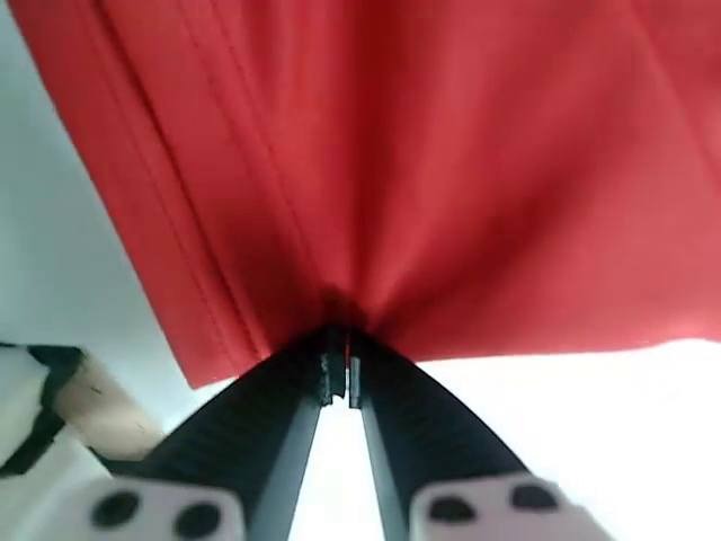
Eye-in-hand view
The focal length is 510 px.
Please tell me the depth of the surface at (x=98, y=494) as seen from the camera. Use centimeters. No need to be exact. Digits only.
7
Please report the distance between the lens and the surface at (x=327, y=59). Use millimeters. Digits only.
97
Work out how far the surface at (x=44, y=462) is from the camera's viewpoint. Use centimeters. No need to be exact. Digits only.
13
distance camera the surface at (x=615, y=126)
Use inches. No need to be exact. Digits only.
4
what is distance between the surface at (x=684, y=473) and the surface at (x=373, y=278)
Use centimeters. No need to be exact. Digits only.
10
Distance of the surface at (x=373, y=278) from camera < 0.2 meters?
yes
